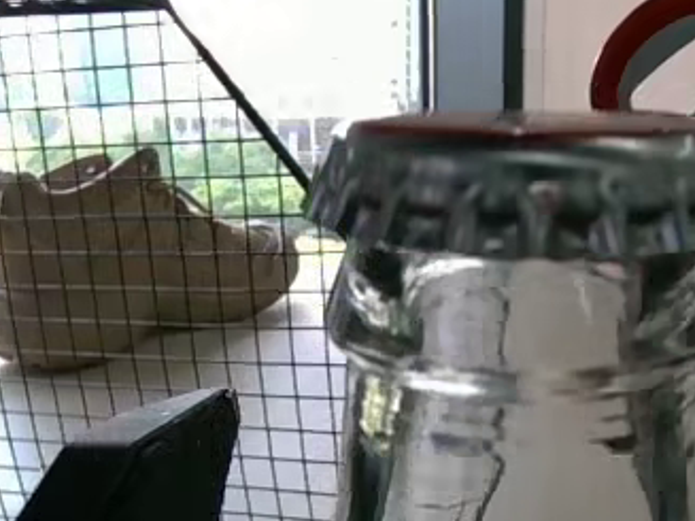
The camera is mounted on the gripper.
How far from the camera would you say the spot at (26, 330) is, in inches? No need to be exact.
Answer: 21 in
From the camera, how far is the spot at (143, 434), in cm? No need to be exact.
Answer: 8 cm
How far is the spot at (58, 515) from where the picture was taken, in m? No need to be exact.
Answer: 0.07 m
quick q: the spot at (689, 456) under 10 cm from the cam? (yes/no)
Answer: yes
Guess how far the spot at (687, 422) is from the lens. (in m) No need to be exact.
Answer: 0.07 m
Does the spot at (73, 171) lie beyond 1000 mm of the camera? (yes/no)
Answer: no
